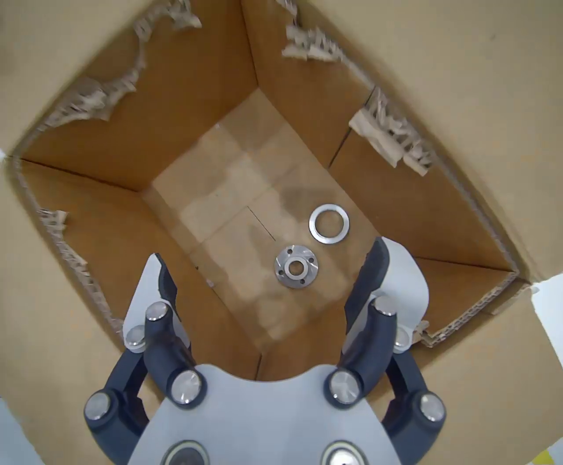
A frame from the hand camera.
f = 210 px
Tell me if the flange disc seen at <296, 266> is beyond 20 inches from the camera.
no
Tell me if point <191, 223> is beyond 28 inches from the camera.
no
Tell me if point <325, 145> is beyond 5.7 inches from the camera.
yes
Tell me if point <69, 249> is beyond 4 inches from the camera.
yes
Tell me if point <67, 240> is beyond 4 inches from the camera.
yes
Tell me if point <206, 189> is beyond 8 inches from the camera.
yes
